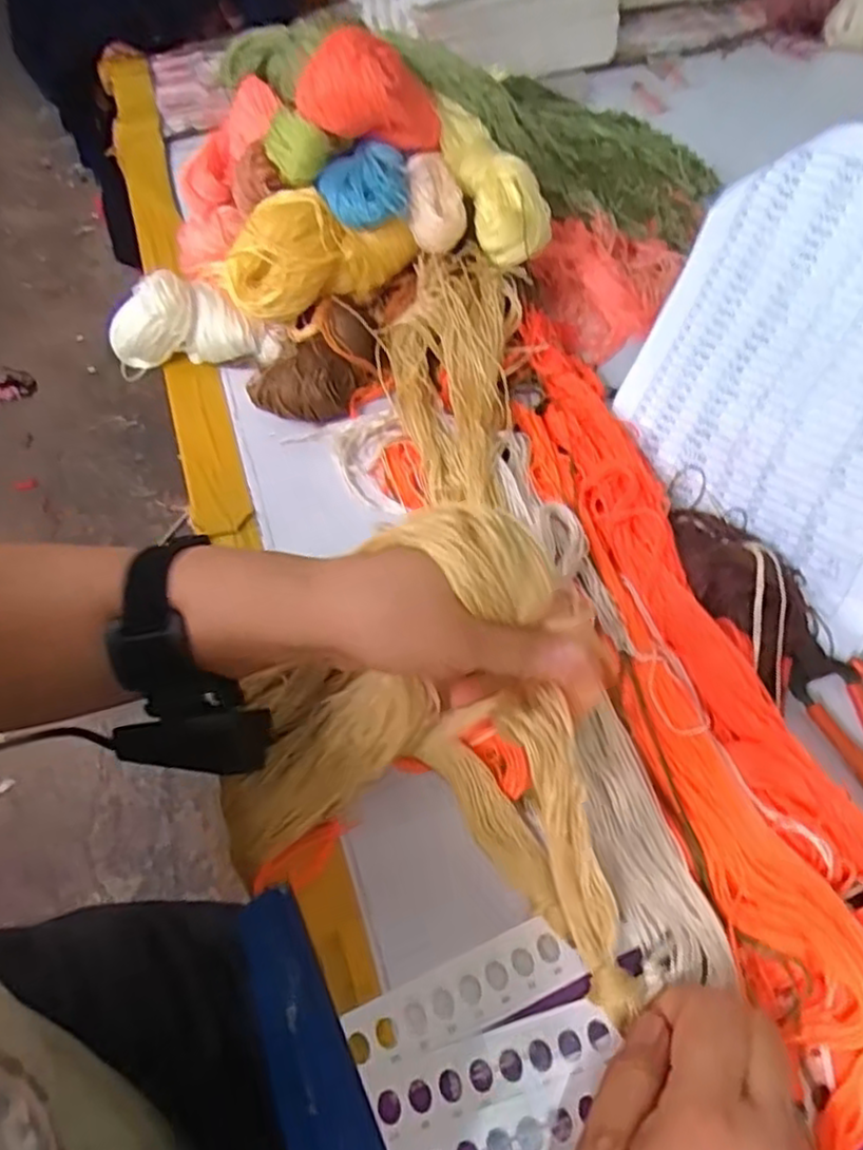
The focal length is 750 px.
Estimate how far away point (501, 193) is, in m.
0.519
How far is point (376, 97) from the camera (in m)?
0.471
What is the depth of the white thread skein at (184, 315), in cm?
56.4
